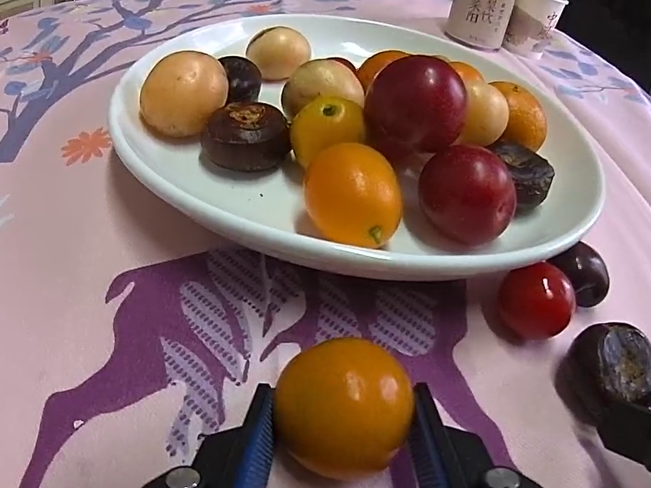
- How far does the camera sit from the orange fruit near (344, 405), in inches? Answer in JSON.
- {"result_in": 3.8}
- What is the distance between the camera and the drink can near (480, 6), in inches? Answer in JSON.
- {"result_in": 14.4}
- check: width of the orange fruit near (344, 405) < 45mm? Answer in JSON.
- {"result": true}
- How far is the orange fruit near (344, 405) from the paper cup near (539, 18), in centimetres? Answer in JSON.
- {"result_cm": 48.4}
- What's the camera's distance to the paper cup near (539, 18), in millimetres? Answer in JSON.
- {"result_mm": 379}
